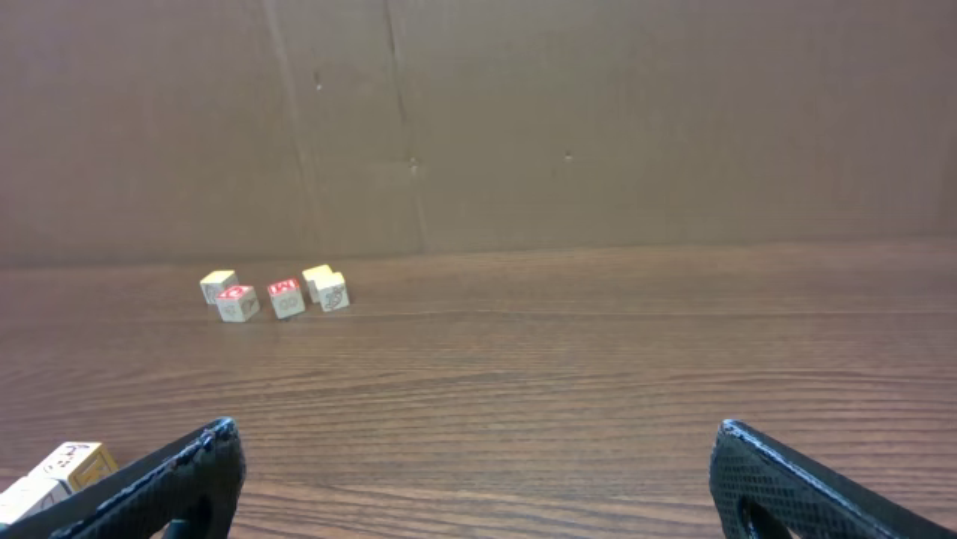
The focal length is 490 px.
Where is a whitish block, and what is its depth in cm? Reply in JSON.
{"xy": [237, 301], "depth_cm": 52.5}
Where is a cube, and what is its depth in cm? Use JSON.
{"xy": [284, 291], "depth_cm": 52.3}
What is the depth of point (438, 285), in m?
0.56
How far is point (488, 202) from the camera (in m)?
0.61
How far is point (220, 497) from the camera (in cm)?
8.7
